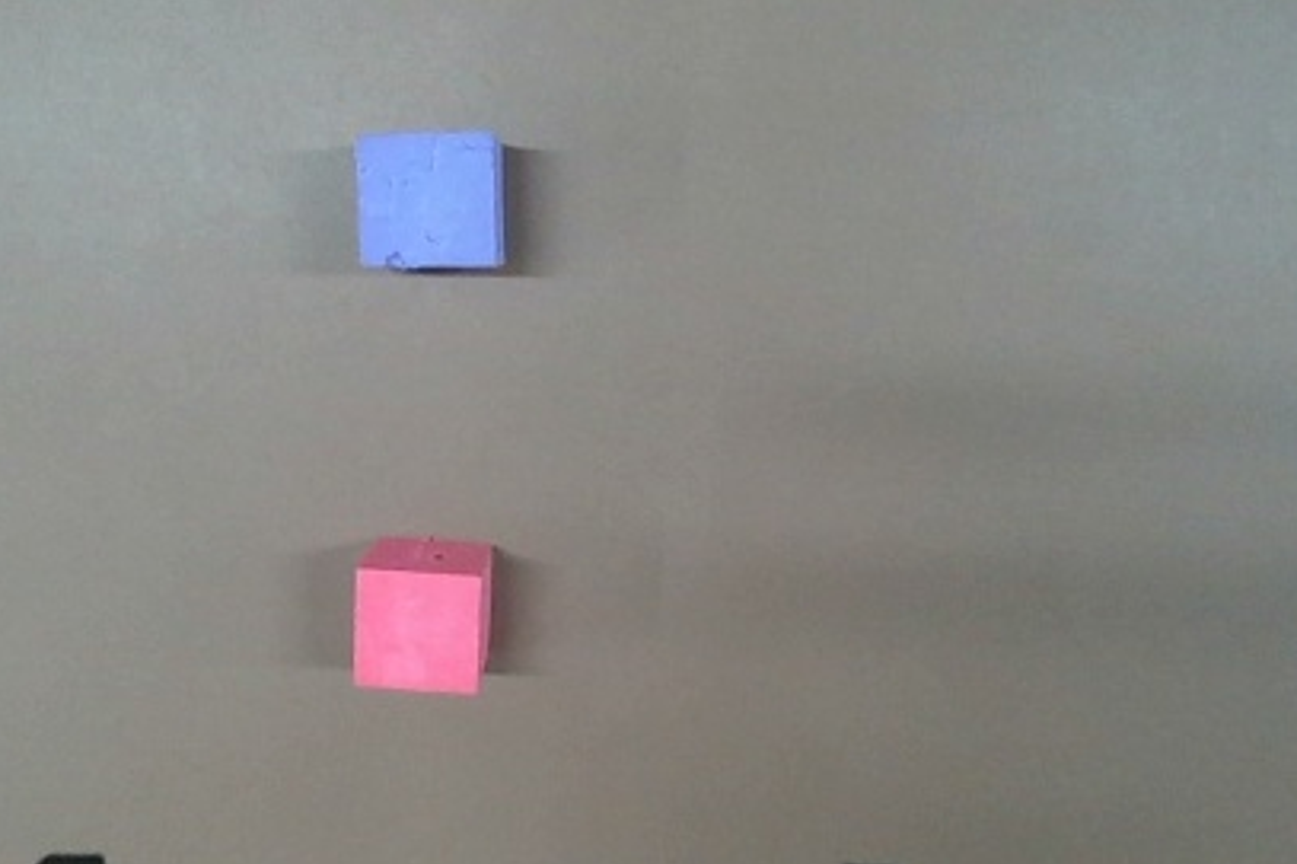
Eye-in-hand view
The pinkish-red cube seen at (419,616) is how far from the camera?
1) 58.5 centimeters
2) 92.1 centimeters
1) 58.5 centimeters
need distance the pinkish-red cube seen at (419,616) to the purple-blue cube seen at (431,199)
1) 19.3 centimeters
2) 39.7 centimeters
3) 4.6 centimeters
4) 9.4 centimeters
1) 19.3 centimeters
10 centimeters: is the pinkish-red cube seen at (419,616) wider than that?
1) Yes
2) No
2) No
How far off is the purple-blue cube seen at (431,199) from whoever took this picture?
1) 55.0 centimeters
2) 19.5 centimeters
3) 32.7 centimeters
1) 55.0 centimeters
